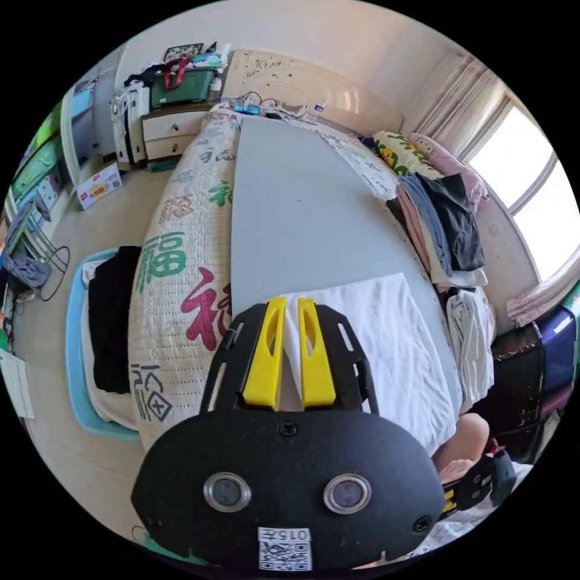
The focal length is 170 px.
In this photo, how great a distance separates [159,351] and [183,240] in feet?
0.573

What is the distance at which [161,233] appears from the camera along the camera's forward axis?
0.768 feet

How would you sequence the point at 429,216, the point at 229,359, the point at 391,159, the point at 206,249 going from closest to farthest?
the point at 229,359
the point at 206,249
the point at 429,216
the point at 391,159

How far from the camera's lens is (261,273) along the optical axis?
0.236 metres

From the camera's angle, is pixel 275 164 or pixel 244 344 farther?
pixel 275 164

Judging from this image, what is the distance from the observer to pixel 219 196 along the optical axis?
0.301 metres

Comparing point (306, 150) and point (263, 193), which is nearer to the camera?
point (263, 193)

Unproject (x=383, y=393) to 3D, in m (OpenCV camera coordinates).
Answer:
(0.135, 0.145, 0.204)

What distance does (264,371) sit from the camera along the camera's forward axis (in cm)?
7.1

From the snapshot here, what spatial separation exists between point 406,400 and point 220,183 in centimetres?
57.0

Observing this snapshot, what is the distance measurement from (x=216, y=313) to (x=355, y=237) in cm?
31.2

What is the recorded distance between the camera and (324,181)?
16.84 inches

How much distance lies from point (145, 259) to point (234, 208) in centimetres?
18.1

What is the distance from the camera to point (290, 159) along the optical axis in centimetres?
44.0

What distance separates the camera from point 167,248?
22.2 cm

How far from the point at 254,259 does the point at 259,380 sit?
0.201 metres

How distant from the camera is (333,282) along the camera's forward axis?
0.877 feet

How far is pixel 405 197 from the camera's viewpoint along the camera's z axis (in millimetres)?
456

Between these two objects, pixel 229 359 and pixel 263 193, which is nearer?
pixel 229 359

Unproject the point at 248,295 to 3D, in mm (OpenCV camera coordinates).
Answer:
(-59, 1, 216)

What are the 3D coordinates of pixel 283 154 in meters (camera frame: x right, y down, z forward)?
(-0.033, -0.468, 0.448)

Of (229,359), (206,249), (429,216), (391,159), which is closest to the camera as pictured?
(229,359)

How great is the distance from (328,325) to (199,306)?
17.9 cm
